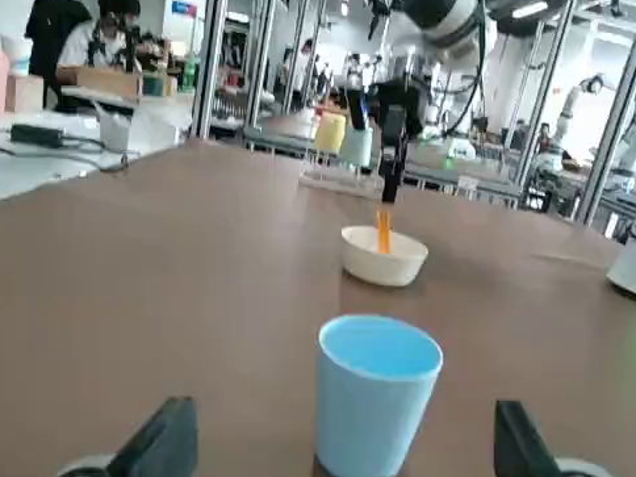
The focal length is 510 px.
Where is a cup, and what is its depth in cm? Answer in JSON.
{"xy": [376, 397], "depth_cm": 28.5}
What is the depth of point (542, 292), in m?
0.775
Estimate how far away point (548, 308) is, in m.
0.715
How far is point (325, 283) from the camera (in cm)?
62.1
